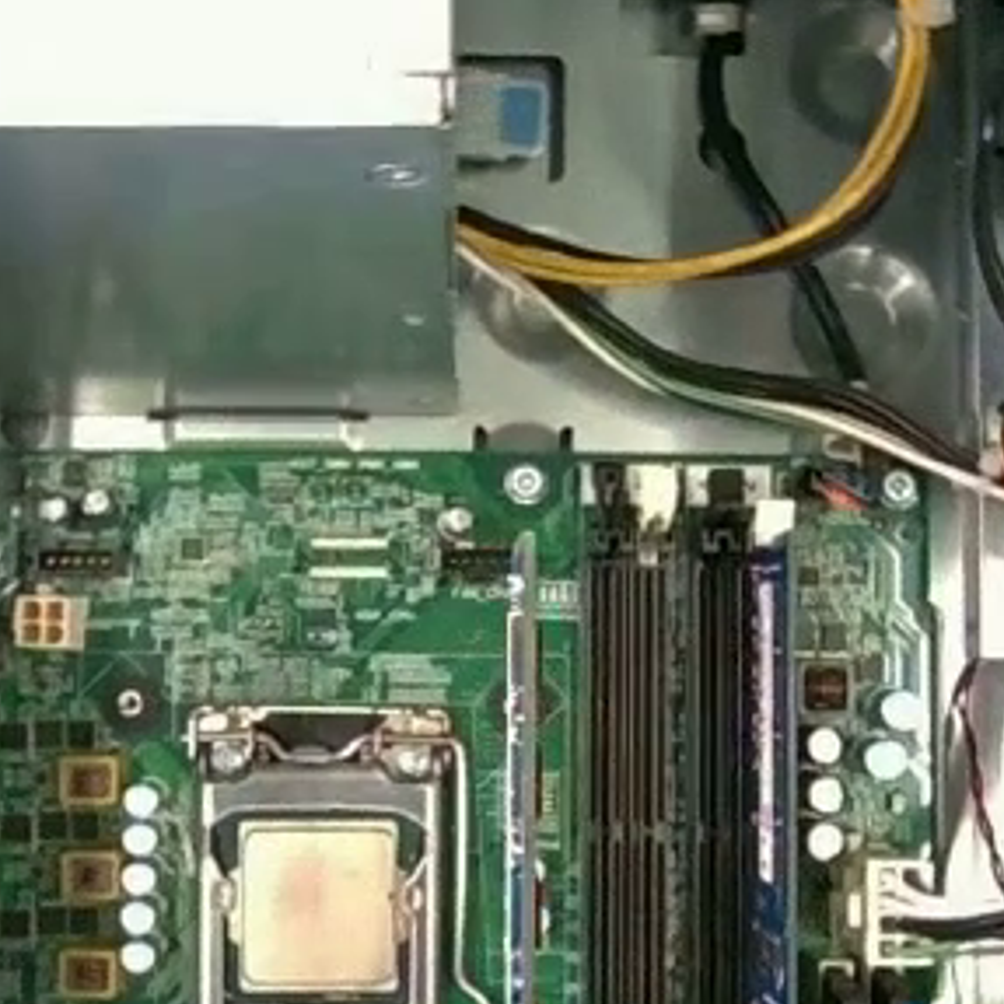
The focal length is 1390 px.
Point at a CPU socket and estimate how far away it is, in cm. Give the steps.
Location: (334, 820)
Opposite edges: (208, 893), (449, 893)
Apparent size = 449 − 208 = 241 px
Real size ≈ 4.6 cm
Distance = focal length × real size ÷ apparent size = 1390 × 4.6 ÷ 241 = 26.5 cm
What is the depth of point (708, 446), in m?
0.278
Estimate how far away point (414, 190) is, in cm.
14.9
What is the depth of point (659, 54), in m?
0.285
